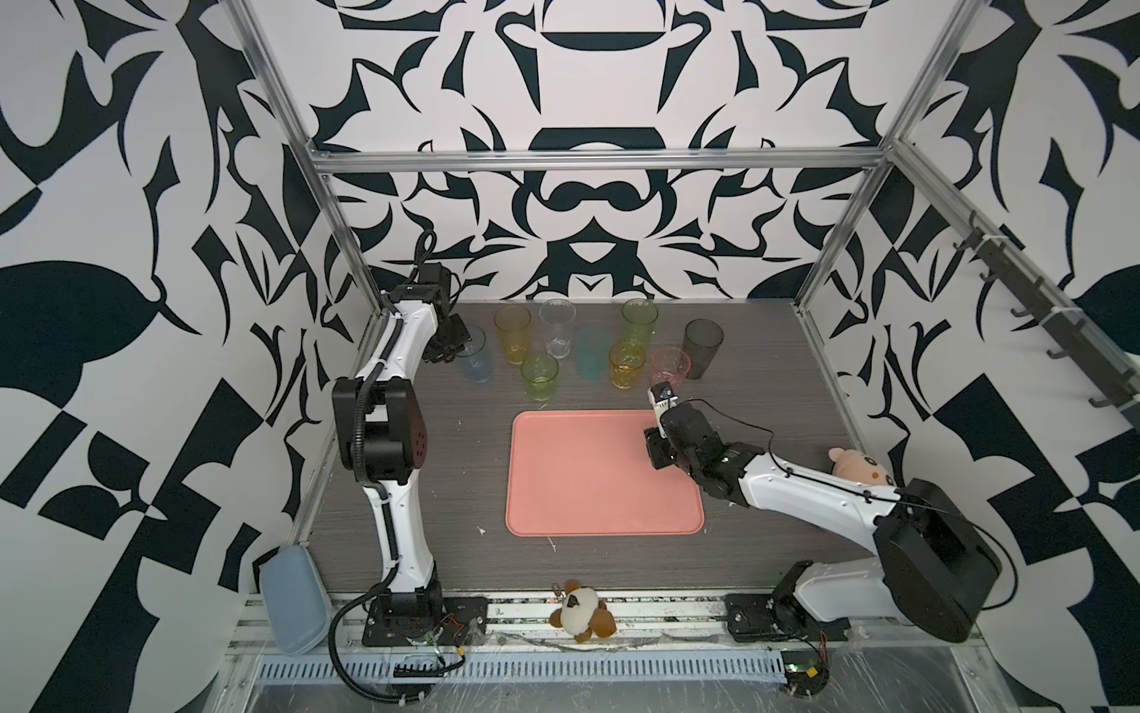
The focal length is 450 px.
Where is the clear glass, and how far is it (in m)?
(557, 315), 1.038 m
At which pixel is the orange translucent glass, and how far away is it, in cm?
(513, 319), 101.6 cm
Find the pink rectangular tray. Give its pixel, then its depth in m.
(594, 478), 0.913 m
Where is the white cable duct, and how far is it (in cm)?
(579, 667), 71.6 cm
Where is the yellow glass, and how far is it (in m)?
(627, 360), 1.078 m
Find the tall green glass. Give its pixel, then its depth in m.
(640, 314), 1.043 m
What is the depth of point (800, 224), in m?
1.109
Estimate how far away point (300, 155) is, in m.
0.929
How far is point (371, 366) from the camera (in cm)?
58.4
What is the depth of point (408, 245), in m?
1.144
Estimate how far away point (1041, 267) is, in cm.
65.4
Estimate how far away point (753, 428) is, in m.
0.750
